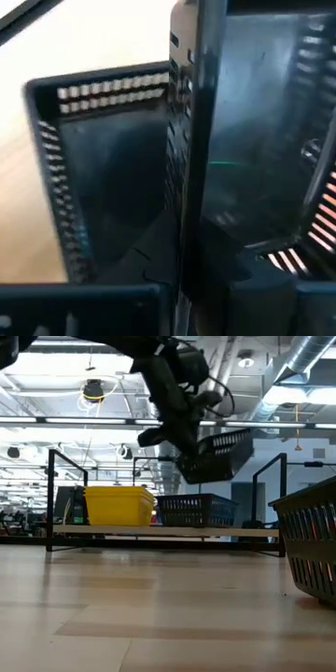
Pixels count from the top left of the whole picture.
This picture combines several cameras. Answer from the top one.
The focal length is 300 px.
1. Tell me: point (326,108) or point (45,216), which is nearer the camera?
point (326,108)
2. what is distance of the held black basket at (286,140) to the camera
In millimetres, please. Digits only.
172
3. distance camera point (89,66)
In millimetres, please. Digits only.
230
4. Figure out whether point (102,206) or point (333,24) is nearer the camera.
point (333,24)
5. Please report the distance between the lens and point (140,136). In millimetres, please. Digits only.
224
6. Tell me if point (195,175) is beyond 60 mm from the camera.
yes
7. Judging from the image, how far is the held black basket at (286,140) from point (89,66), in millimetres? Digits only.
153
